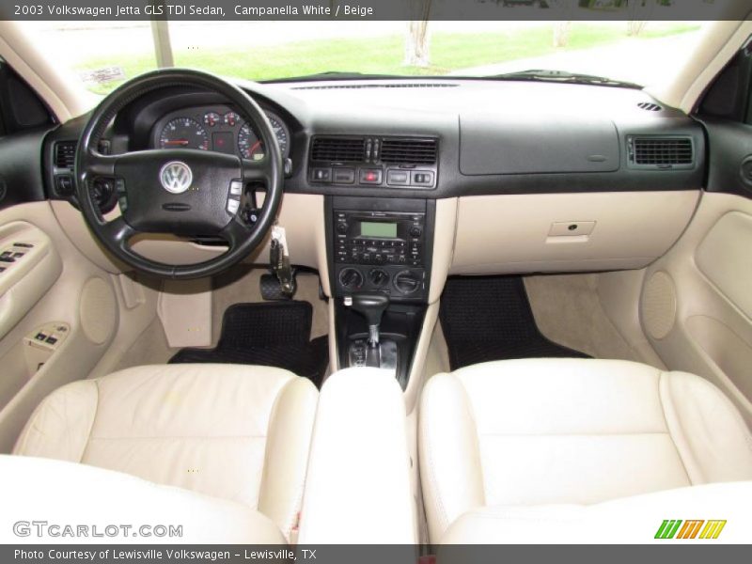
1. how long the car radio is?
0.19 m
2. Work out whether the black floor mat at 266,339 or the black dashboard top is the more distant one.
The black floor mat
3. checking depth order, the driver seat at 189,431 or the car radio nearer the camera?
The driver seat
